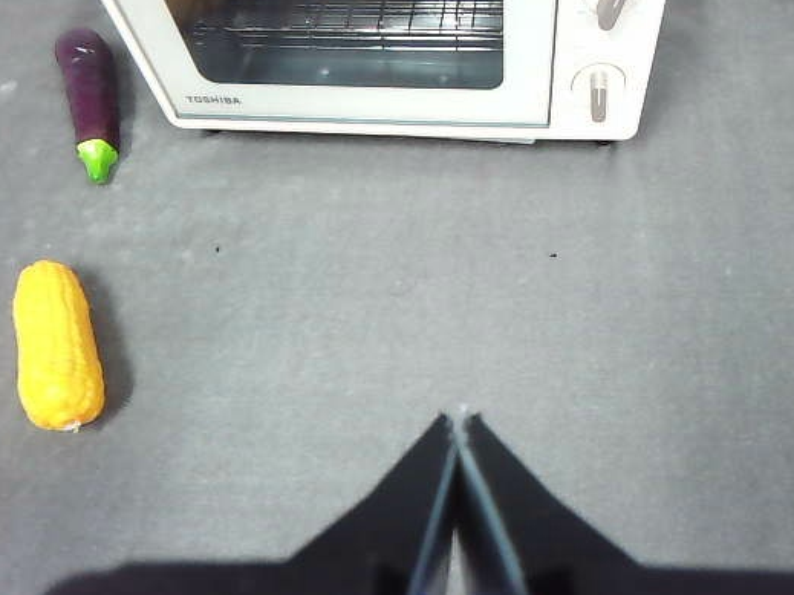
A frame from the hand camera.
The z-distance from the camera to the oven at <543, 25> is 44 centimetres.
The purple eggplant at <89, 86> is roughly 4 centimetres across.
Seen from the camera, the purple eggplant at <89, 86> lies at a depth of 57 centimetres.
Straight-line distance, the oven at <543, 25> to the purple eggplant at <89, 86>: 38 centimetres.
